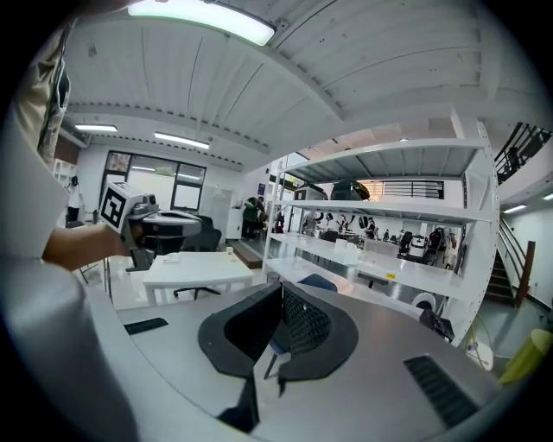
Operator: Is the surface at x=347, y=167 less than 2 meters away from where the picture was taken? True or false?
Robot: true
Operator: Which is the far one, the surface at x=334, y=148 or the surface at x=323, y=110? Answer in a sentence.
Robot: It would be the surface at x=334, y=148.
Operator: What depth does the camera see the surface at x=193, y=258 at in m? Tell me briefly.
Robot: Looks like 1.08 meters.
